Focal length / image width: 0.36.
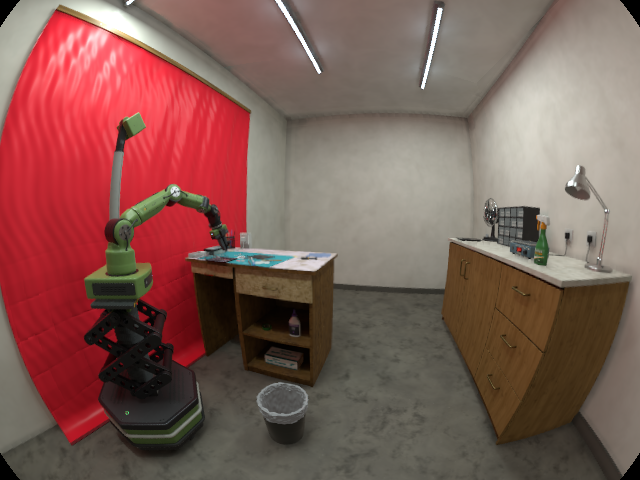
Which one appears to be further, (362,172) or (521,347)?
(362,172)

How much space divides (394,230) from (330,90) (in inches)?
76.11

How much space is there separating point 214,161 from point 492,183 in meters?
2.82

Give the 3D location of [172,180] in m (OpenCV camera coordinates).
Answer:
(-1.039, -0.419, 1.368)

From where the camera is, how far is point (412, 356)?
1.50 meters

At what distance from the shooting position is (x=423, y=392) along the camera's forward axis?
3.588 ft

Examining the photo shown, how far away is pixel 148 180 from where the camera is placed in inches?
45.42

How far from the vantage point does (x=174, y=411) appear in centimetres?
64.1

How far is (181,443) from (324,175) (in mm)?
3171

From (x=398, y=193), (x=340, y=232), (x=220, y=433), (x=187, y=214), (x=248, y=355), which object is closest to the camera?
(x=220, y=433)

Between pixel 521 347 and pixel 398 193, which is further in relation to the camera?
pixel 398 193

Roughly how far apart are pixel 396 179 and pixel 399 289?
4.864ft

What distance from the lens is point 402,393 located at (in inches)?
43.94

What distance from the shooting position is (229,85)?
1815mm

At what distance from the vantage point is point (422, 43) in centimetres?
128.0

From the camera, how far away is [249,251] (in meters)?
1.67

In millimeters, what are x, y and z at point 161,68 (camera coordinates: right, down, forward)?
(-1109, -1200, 1032)

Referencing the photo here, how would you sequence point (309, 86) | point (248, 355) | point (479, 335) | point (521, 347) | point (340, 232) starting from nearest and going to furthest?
1. point (521, 347)
2. point (479, 335)
3. point (248, 355)
4. point (309, 86)
5. point (340, 232)

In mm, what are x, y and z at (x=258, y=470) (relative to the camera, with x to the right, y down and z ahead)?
(-258, 965, 601)

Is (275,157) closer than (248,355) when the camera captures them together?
No

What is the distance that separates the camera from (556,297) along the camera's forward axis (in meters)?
0.49

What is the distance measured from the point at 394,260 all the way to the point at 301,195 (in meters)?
1.57

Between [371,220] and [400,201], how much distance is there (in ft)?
1.53
